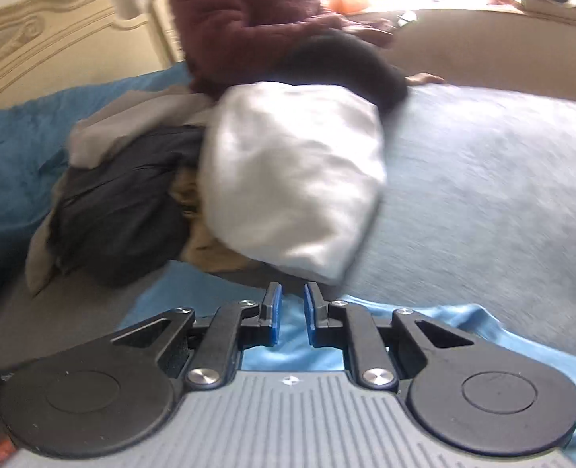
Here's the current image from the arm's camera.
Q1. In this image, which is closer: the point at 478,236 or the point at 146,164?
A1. the point at 478,236

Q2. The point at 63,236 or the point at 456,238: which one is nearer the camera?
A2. the point at 456,238

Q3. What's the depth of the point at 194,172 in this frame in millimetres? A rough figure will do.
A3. about 375 millimeters

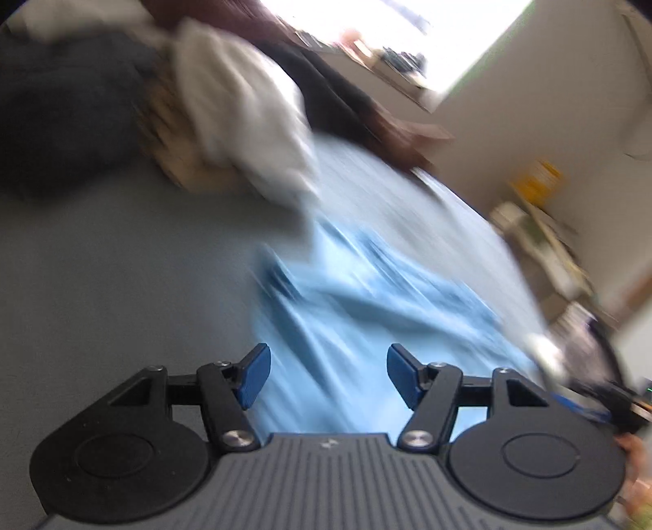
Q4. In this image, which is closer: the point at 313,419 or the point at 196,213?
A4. the point at 313,419

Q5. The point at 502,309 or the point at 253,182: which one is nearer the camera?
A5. the point at 253,182

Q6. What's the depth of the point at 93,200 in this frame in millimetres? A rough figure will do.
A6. about 192 millimeters

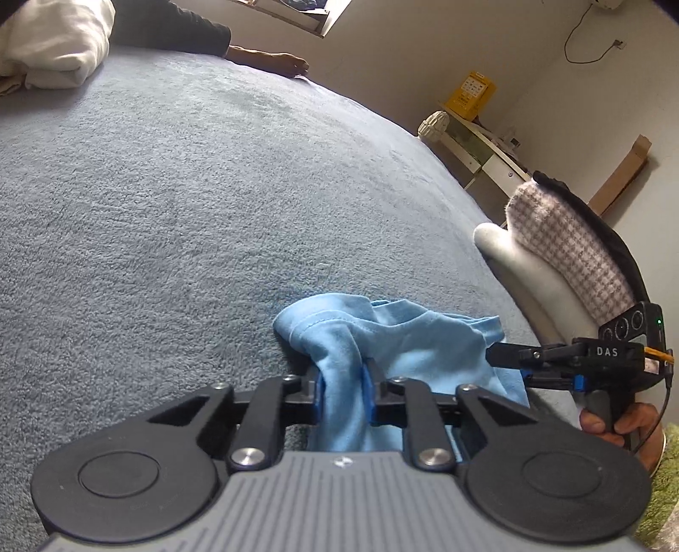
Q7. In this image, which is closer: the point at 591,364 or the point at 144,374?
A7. the point at 144,374

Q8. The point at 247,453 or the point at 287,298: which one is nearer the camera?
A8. the point at 247,453

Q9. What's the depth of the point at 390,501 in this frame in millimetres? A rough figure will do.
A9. about 45 millimeters

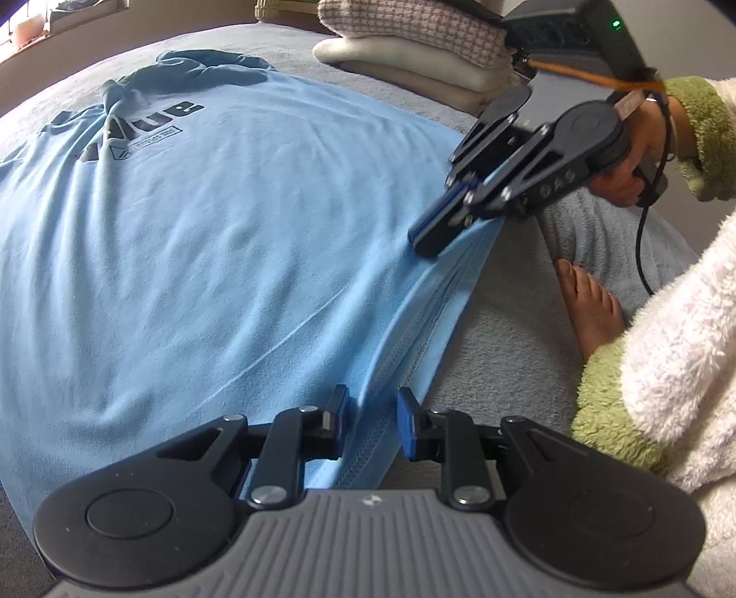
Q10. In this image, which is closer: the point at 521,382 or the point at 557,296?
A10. the point at 521,382

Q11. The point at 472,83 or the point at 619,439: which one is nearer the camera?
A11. the point at 619,439

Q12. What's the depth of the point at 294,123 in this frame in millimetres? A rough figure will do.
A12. about 293 millimeters

